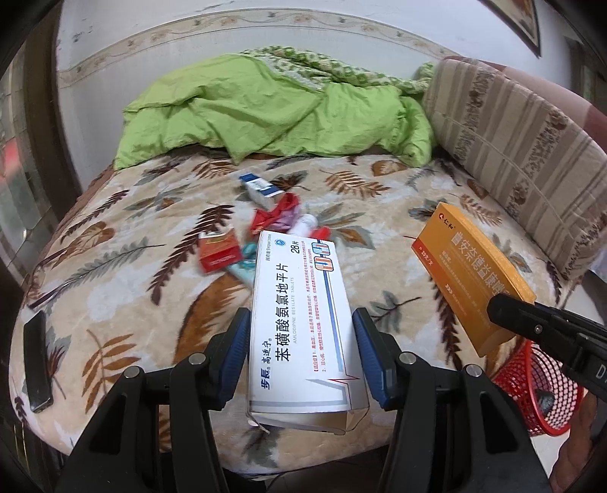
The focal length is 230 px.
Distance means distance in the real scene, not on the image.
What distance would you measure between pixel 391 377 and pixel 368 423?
16.7cm

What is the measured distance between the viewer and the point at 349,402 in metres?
0.081

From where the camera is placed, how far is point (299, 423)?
77mm

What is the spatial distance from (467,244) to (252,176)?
40.7 cm

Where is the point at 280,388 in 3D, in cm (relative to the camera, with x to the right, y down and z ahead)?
(-0.9, 5.3, 8.0)

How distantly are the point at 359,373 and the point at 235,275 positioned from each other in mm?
223

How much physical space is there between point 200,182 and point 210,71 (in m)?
0.386

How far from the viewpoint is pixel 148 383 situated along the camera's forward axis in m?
0.062

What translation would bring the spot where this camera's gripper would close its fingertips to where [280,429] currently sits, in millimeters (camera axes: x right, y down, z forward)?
(-20, 126, 37)

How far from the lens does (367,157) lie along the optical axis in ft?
2.204

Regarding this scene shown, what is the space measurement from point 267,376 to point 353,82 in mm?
944

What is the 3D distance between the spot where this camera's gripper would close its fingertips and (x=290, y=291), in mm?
20

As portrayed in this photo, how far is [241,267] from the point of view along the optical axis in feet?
0.919

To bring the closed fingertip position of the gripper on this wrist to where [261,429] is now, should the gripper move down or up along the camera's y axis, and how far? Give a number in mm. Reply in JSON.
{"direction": "down", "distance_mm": 126}

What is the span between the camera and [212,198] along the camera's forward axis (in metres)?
0.435

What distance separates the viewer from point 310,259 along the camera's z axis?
0.458 ft

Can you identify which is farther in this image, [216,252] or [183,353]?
[216,252]

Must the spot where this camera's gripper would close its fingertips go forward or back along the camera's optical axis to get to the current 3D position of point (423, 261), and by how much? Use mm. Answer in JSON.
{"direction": "forward", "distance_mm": 25}

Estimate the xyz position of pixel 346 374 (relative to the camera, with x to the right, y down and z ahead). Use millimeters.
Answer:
(19, 53, 91)

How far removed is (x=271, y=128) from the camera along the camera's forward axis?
1.869 feet

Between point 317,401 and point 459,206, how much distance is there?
22.84 inches

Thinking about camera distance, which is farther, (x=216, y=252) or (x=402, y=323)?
(x=216, y=252)

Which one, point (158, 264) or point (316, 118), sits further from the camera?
point (316, 118)

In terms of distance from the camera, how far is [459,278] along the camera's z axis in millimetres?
129

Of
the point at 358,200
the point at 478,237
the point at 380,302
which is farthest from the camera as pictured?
the point at 358,200

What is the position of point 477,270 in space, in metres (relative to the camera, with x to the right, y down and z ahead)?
(0.110, 0.011, 0.117)

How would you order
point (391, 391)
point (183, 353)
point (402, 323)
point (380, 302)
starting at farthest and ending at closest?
1. point (380, 302)
2. point (402, 323)
3. point (183, 353)
4. point (391, 391)
